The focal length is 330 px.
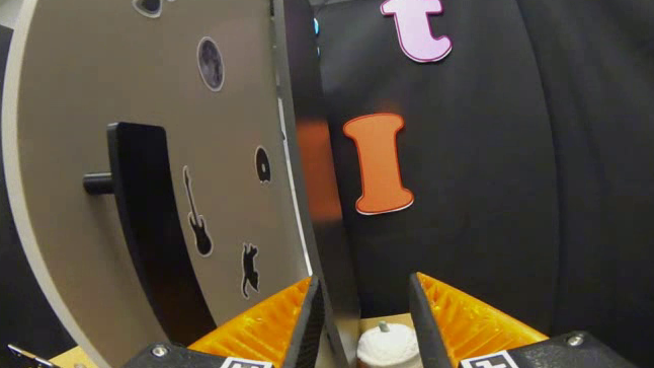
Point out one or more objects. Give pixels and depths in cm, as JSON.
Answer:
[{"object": "black handle", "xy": [145, 214], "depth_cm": 10.6}, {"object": "small white lidded jar", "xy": [390, 351], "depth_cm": 55.8}]

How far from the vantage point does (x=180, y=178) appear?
193 mm

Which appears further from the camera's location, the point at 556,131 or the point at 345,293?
the point at 556,131

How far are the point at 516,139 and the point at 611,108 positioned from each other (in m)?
0.356

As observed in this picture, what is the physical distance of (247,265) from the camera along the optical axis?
27.3 centimetres

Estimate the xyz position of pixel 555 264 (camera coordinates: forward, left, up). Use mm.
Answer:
(948, -812, -378)

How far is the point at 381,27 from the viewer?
0.956 meters

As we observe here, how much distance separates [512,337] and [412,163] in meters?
0.926

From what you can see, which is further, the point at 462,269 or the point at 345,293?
the point at 462,269

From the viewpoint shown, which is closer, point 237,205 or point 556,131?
point 237,205

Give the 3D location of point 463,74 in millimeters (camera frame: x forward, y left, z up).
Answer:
(950, -453, 403)

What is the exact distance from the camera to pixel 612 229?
71.6 centimetres

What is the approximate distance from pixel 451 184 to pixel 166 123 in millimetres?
933

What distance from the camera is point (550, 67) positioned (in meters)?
0.893

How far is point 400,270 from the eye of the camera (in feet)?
3.294

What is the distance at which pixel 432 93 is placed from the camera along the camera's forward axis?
96.0cm

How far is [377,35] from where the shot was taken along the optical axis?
95.8cm

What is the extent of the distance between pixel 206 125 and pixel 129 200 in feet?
0.501
